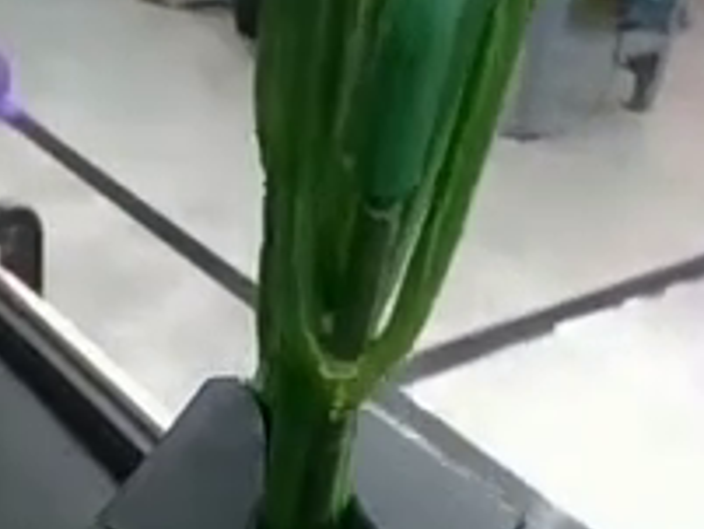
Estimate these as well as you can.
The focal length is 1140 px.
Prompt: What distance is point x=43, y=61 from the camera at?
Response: 3.44 m

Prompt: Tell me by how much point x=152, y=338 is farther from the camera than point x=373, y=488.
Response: 2.10 m

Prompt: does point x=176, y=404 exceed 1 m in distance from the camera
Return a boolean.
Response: True

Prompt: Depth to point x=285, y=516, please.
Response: 0.09 m

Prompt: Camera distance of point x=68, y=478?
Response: 0.52 m

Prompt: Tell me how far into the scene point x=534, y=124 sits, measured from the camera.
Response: 3.46 m

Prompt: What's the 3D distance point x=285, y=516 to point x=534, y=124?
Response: 3.44 m

